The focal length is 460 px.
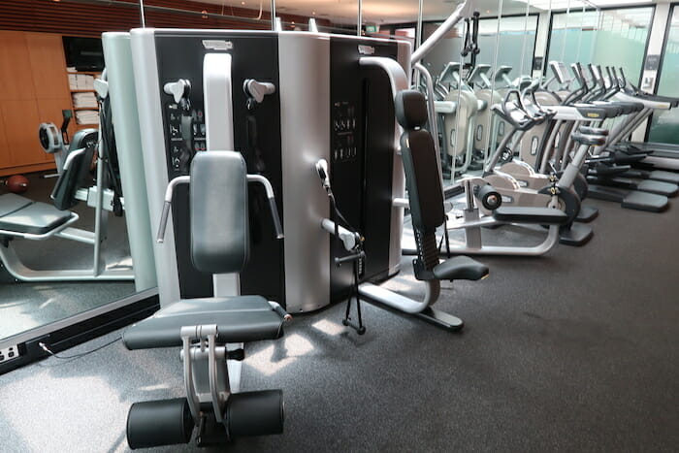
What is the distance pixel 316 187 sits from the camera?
2678 mm

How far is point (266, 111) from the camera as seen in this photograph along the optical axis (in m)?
2.47

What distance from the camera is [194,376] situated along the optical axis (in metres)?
1.77

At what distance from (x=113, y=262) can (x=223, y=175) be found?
1.99 m

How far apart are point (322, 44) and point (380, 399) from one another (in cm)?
182

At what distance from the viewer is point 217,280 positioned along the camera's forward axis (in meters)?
2.17

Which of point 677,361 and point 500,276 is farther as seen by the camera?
point 500,276

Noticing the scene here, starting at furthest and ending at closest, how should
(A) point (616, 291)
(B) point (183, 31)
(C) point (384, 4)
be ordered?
(C) point (384, 4)
(A) point (616, 291)
(B) point (183, 31)

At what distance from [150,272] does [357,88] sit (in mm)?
1698

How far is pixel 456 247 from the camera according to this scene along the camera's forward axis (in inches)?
154

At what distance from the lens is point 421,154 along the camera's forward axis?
97.3 inches

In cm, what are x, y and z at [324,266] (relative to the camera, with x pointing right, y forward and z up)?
(-9, 286, -25)

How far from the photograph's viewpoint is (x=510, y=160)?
219 inches

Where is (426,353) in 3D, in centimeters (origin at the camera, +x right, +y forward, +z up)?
(46, 247, -68)

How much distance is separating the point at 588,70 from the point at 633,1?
9.25 feet

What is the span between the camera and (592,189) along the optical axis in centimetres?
600

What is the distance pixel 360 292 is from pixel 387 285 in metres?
0.29

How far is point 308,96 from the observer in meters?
2.50

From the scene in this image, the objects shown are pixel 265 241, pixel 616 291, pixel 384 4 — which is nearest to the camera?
pixel 265 241

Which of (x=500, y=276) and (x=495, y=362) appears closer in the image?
(x=495, y=362)

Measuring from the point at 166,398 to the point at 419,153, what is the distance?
1.72 metres

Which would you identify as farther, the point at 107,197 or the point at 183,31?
the point at 107,197

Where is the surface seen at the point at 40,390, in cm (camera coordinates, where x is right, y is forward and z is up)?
(-140, 217, -77)
